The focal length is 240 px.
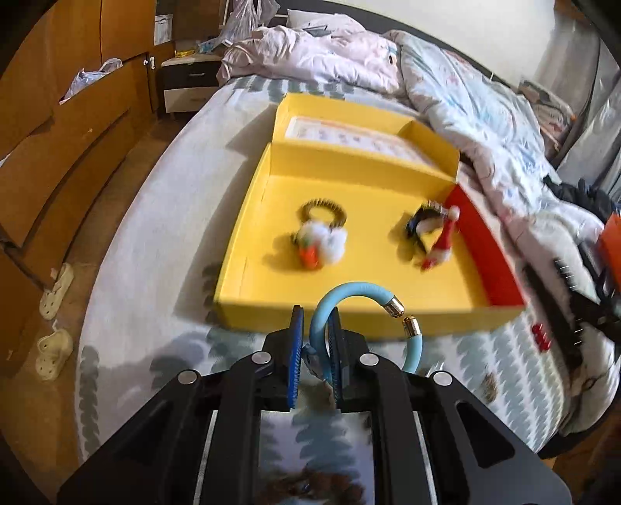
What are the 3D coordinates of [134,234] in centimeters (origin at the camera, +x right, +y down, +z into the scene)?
(-23.3, -2.5, 25.2)

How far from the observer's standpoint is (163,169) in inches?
13.13

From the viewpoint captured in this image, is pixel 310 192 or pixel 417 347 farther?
pixel 310 192

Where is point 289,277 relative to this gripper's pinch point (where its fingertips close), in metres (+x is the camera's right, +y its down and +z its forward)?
(-0.022, -0.010, 0.115)

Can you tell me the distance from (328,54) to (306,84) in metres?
0.176

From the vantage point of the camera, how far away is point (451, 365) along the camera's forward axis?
21.1 centimetres

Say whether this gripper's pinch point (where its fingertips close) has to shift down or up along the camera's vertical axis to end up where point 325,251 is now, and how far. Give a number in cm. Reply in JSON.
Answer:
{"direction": "up", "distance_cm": 3.6}

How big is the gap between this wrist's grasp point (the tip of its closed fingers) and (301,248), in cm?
11.4

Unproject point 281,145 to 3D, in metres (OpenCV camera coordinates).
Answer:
(-0.045, -0.158, 0.325)

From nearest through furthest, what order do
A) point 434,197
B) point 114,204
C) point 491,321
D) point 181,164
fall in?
point 491,321, point 181,164, point 434,197, point 114,204

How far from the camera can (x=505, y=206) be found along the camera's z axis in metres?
0.389

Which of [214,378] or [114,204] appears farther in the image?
[114,204]

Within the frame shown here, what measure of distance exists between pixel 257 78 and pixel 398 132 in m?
0.531

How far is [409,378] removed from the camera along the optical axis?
0.071 metres

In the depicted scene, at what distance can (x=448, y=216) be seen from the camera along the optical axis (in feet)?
0.850

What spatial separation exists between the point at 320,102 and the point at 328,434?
24.06 inches

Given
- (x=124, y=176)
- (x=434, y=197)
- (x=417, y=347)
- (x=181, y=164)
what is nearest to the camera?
(x=417, y=347)

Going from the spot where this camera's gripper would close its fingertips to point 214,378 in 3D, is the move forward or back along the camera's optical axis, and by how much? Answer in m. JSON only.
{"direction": "back", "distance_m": 0.059}

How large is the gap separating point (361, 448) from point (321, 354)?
0.152 meters

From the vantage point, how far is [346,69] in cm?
66.9

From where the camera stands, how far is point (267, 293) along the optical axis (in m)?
0.231

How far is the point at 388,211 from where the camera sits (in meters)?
0.338

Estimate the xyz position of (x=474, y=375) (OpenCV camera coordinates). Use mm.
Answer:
(190, 143, 205)

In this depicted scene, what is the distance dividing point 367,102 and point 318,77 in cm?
20.7

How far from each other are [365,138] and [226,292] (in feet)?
1.257

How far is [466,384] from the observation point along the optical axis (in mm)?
200

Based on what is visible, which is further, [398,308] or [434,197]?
[434,197]
